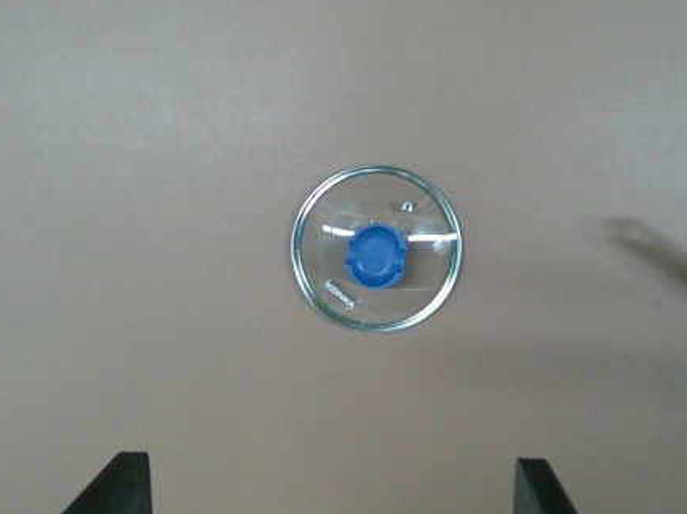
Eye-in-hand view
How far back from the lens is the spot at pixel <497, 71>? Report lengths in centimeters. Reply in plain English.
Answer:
The distance between the lens and the spot at pixel <497, 71> is 60.9 cm.
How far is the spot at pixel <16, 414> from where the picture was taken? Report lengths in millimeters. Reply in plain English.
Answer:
In this image, the depth of the spot at pixel <16, 414> is roughly 677 mm.
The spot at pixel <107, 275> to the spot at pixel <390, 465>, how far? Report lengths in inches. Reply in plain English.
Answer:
A straight line from the spot at pixel <107, 275> to the spot at pixel <390, 465> would be 14.2 in long.
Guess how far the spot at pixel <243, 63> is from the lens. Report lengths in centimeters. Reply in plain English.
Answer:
The spot at pixel <243, 63> is at a depth of 62.0 cm.
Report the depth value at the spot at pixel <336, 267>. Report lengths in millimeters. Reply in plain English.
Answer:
Relative to the camera, the spot at pixel <336, 267> sits at a depth of 640 mm.
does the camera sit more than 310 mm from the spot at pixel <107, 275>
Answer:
Yep.
